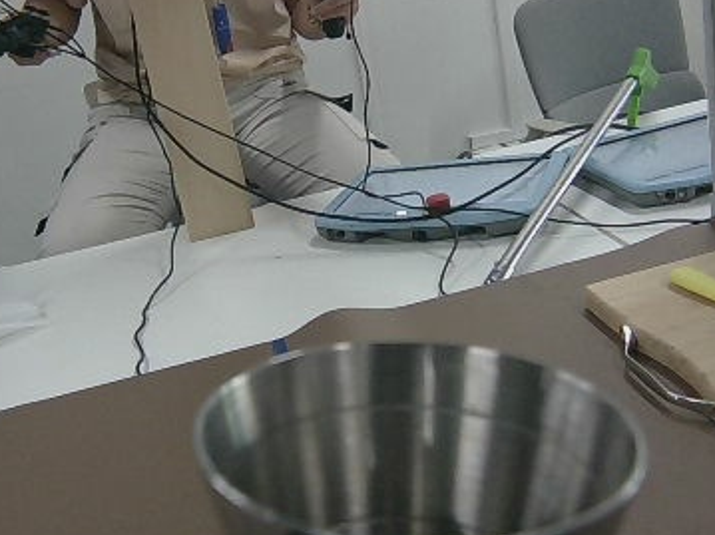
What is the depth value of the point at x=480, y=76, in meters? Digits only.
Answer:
2.700
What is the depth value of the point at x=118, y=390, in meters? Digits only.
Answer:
0.670
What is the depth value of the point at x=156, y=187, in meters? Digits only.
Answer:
1.487
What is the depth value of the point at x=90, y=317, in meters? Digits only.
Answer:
1.093
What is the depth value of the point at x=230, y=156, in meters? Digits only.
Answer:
1.251
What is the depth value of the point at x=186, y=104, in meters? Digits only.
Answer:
1.218
